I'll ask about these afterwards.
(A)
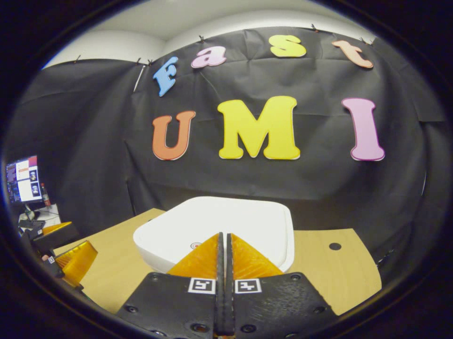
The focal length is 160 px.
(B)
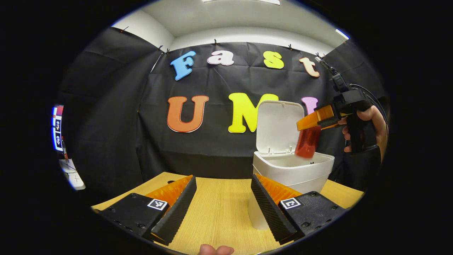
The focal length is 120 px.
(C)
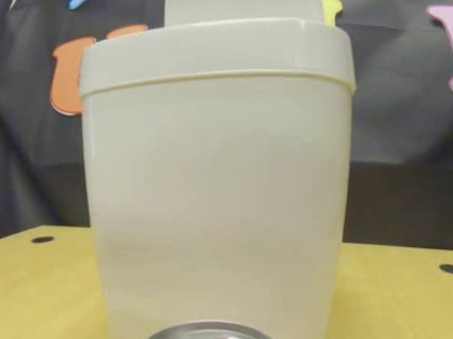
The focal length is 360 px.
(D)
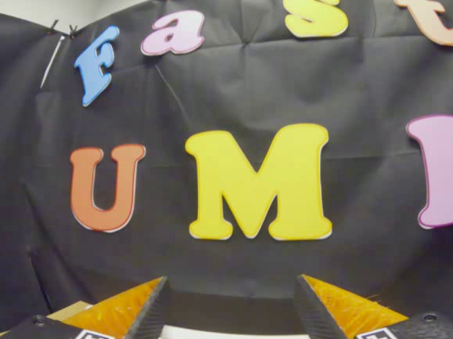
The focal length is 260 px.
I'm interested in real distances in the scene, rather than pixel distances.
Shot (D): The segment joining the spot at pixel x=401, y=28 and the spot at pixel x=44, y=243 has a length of one hundred forty-seven centimetres.
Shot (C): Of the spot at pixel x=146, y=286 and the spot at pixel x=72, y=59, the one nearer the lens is the spot at pixel x=146, y=286.
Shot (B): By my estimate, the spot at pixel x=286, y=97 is sixty-nine centimetres from the camera.
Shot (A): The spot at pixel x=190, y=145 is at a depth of seventy-four centimetres.
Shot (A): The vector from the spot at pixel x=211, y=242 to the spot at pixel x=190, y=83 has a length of ninety centimetres.
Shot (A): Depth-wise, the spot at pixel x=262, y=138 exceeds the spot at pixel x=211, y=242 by forty-eight centimetres.
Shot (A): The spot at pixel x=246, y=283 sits six centimetres from the camera.
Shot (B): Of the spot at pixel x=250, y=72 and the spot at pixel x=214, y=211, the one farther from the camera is the spot at pixel x=250, y=72.
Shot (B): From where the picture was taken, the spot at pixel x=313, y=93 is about sixty-six centimetres away.
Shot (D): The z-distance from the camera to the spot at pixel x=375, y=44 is fifty-one centimetres.
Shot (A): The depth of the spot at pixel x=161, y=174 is eighty-two centimetres.
